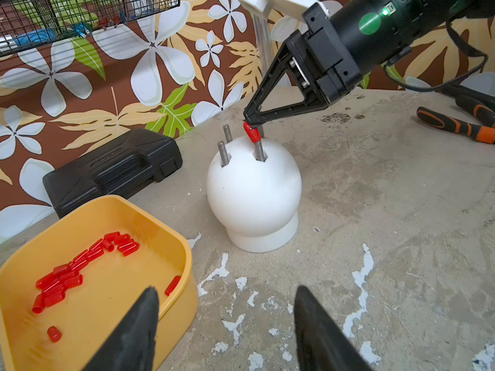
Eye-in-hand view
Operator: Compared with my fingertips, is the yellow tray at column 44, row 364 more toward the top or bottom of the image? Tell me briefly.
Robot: The yellow tray at column 44, row 364 is nearer the bottom of the image than the fingertips.
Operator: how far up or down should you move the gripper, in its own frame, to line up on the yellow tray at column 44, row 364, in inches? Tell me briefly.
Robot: Go 7.4 inches down.
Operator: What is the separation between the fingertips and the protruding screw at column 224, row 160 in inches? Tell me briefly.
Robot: 7.5 inches from the fingertips.
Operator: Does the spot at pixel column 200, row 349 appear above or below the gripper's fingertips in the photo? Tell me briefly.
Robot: In the photo, the spot at pixel column 200, row 349 is below the gripper's fingertips.
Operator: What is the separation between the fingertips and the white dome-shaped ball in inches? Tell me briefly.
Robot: 7.0 inches from the fingertips.
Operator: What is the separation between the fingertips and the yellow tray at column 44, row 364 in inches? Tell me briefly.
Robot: 10.5 inches from the fingertips.
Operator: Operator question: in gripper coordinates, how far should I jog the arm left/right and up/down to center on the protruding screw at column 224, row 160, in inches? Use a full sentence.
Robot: It's 0.2 inches to the left and 1.6 inches down in the gripper's frame.
